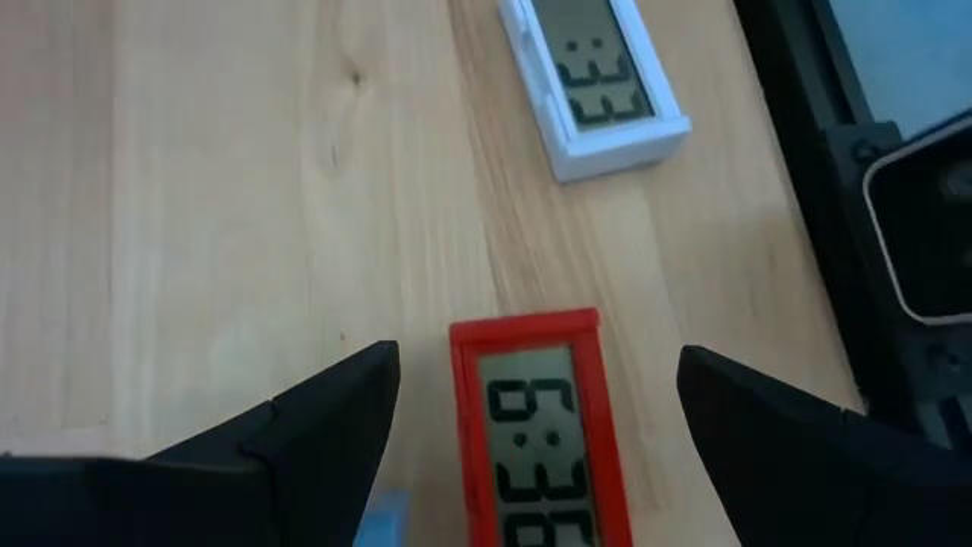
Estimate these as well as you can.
On screen, must the red flat display at (x=535, y=433) move down or up to reach the white display at (x=599, y=76)?
[a] down [b] up
=> [b] up
Choose left or right: which side of the hand is the white display at (x=599, y=76) on in the photo?
[a] left [b] right
=> [b] right
Would the fingertips go beyond being level with the white display at (x=599, y=76) if the gripper moved 70 millimeters the way it points?
[a] Yes [b] No
=> [a] Yes
